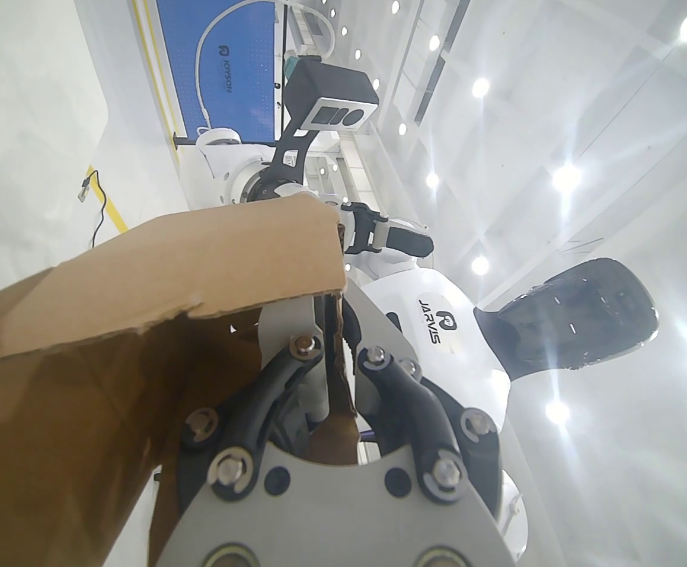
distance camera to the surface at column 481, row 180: 470 cm
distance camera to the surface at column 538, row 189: 401 cm
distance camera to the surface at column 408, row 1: 492 cm
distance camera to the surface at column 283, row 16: 225 cm
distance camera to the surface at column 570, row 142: 361 cm
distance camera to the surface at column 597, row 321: 42 cm
